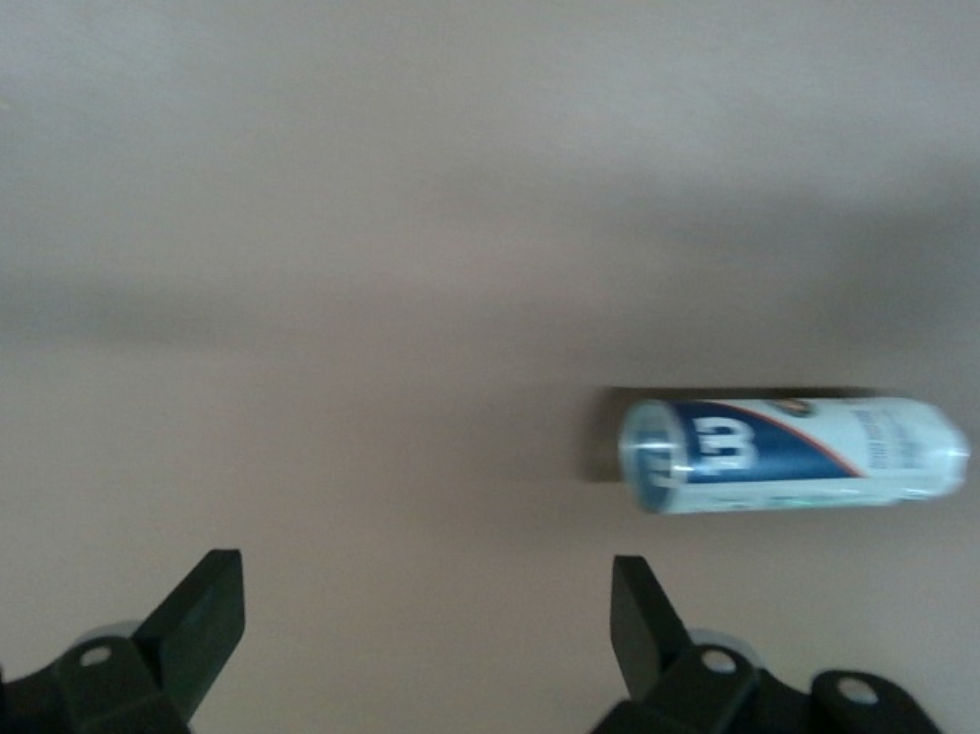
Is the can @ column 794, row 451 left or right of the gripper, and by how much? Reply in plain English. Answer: 19.8 centimeters to the right to line up with the can @ column 794, row 451.
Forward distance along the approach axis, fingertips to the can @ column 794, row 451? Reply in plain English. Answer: The can @ column 794, row 451 is 19.4 centimeters ahead.
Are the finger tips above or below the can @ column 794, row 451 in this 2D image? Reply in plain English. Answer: In the 2D image, the finger tips are below the can @ column 794, row 451.
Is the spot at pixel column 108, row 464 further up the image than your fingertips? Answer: Yes.
